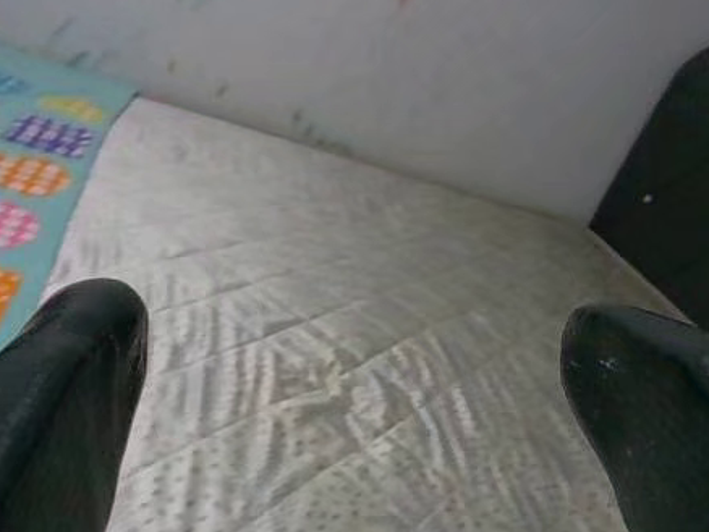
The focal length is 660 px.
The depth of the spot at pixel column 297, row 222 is 111.0 cm.
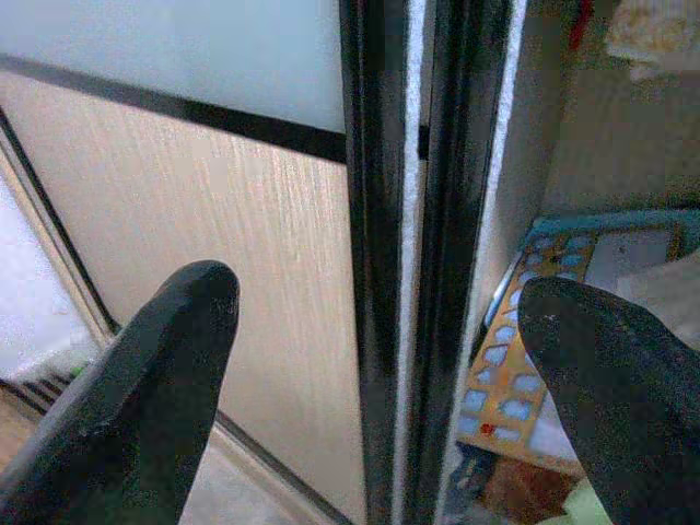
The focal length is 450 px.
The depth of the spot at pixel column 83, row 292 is 98.2 cm.
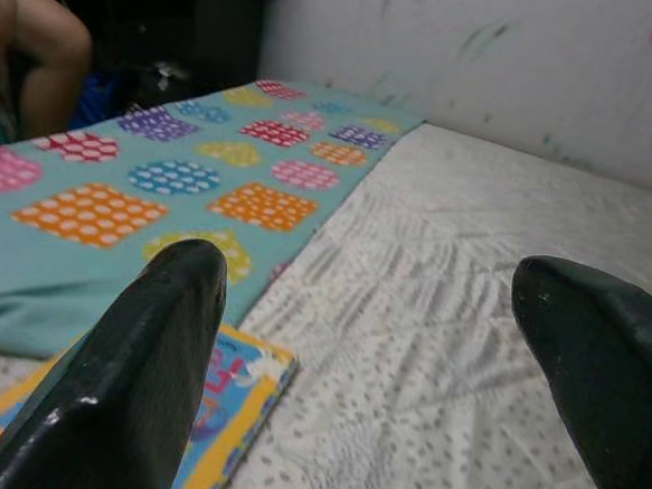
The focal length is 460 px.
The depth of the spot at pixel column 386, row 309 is 51.3 cm.
